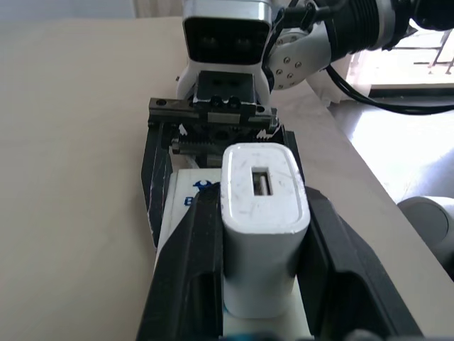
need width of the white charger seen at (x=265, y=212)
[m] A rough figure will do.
0.02 meters
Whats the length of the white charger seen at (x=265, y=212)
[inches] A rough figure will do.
2 inches
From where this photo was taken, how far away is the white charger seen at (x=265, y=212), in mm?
71 millimeters
